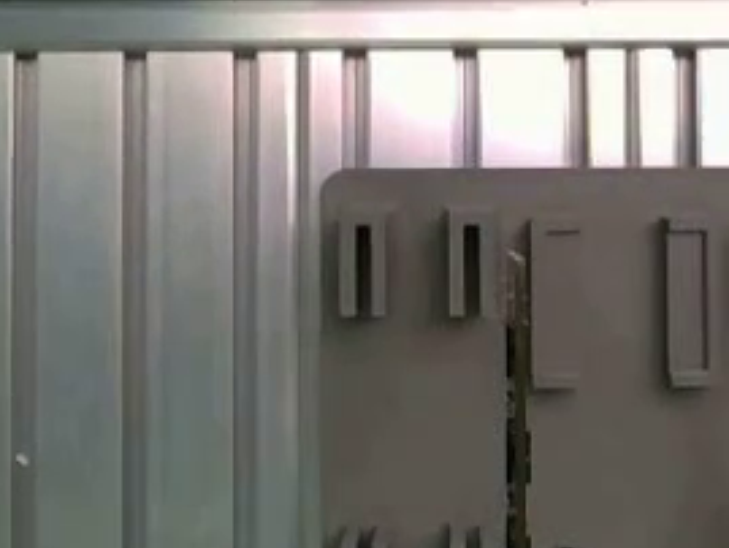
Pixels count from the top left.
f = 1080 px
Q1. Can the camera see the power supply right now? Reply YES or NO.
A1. NO

